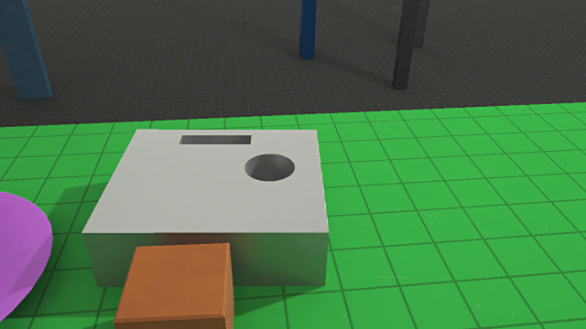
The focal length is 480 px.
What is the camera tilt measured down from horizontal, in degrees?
about 33°
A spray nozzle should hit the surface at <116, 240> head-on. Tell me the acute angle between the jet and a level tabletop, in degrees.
about 0°
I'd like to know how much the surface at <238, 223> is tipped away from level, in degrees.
about 0°
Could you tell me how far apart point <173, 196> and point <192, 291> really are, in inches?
about 4.1 inches
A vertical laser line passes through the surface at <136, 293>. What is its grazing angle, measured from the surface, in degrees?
about 90°
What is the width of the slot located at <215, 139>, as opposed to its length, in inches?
about 0.6 inches
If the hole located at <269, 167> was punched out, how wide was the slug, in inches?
about 1.6 inches
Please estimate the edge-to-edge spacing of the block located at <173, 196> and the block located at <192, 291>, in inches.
about 0.6 inches
